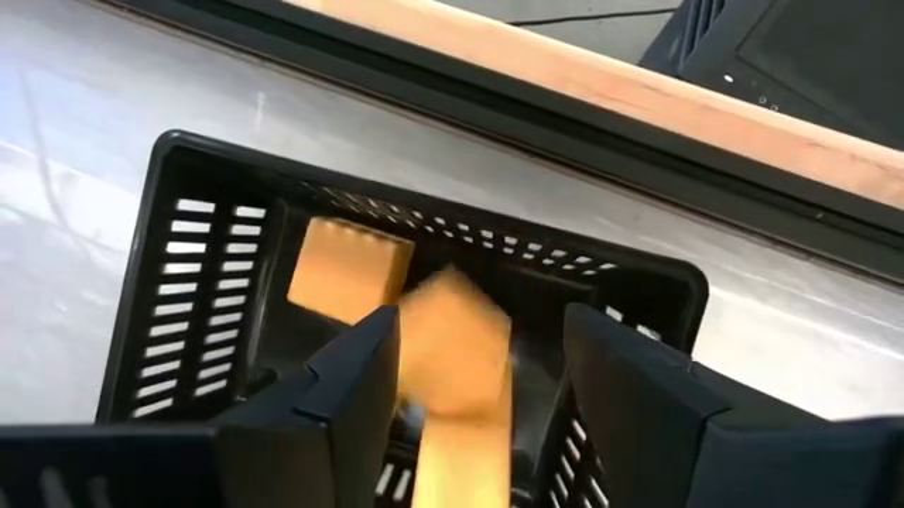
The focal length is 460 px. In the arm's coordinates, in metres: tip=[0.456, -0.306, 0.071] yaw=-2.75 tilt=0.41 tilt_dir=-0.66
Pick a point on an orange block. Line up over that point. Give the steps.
Orange block: at (455, 371)
Where the gripper would land: (513, 300)
Gap right in the picture ≈ -0.015 m
Gap up in the picture ≈ -0.019 m
Picture right, in the arm's axes = (cos(yaw), sin(yaw)) = (cos(-2.75), sin(-2.75)) = (-0.924, -0.382)
Picture up, in the arm's axes = (-sin(yaw), cos(yaw)) = (0.382, -0.924)
Move = gap right · picture right + gap up · picture up = -0.015 · (-0.924, -0.382) + (-0.019) · (0.382, -0.924) = (0.007, 0.023) m
Goal = tip + move = (0.456, -0.306) + (0.007, 0.023) = (0.463, -0.283) m
Length of the move = √(0.007² + 0.023²) = 0.024 m
Lined up already (within 0.02 m)? 0.024 ≥ 0.02, so no
